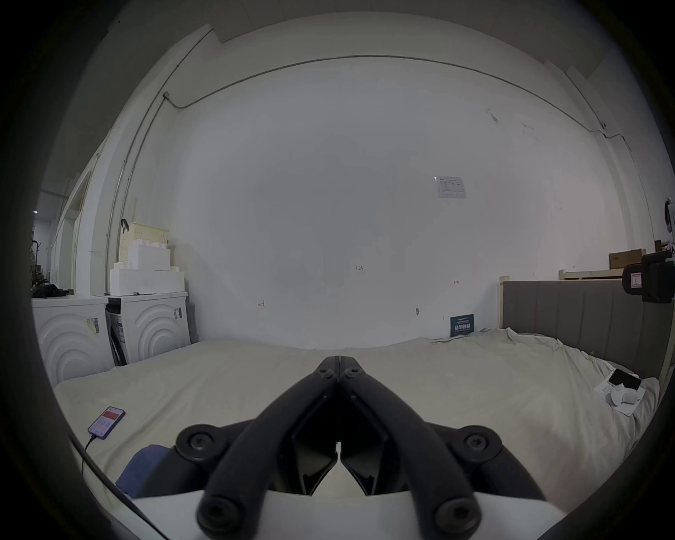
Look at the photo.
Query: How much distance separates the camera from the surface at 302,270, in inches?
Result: 48.4 inches.
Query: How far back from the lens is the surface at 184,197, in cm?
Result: 137.6 centimeters.
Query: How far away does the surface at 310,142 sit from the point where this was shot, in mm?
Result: 1266 millimeters.
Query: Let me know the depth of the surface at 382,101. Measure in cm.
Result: 122.8 centimeters.
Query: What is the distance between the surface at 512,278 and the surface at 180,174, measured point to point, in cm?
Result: 293.2 centimeters.
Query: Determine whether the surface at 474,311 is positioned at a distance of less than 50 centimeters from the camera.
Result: No.
